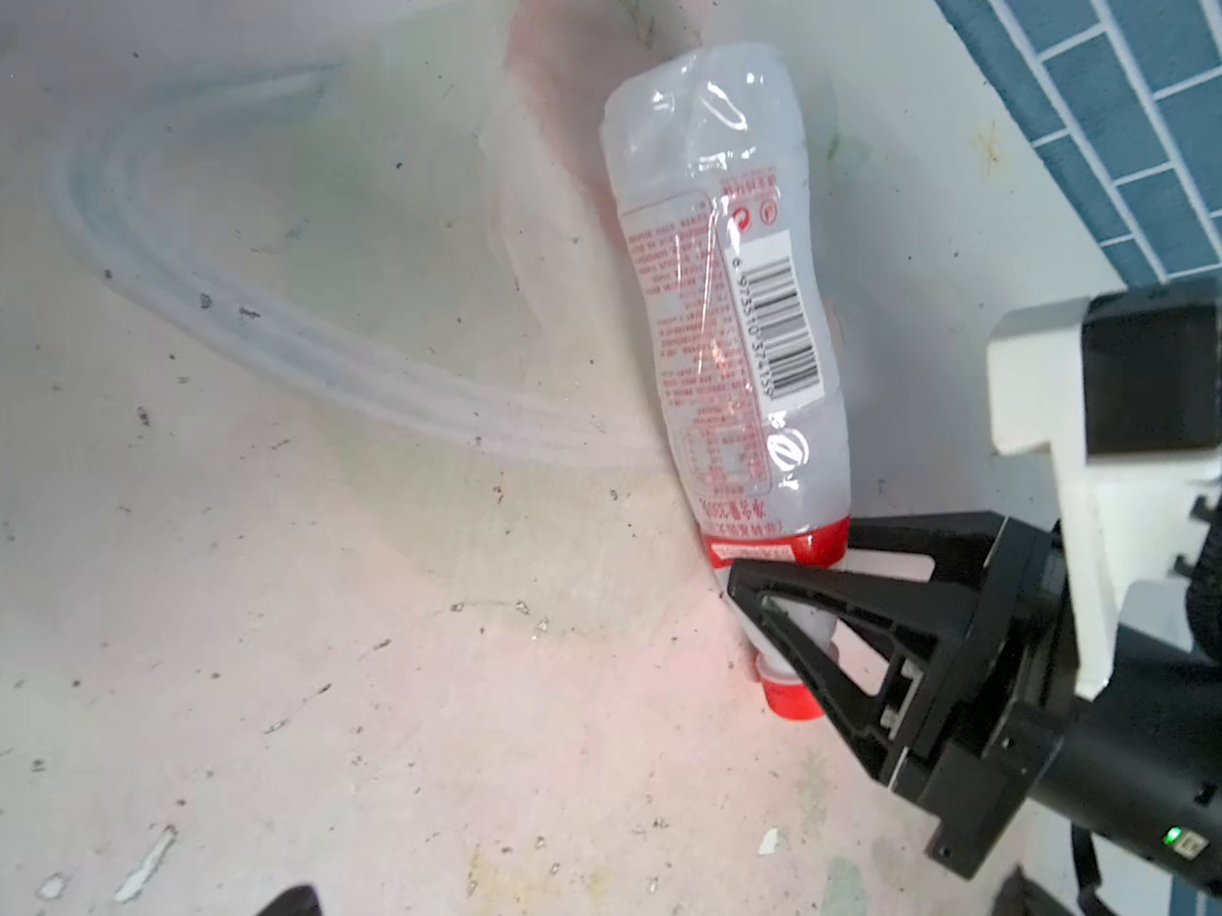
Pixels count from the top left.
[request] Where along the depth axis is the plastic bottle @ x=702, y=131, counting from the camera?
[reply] The plastic bottle @ x=702, y=131 sits about 185 mm away.
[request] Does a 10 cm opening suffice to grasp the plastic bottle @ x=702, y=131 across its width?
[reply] yes
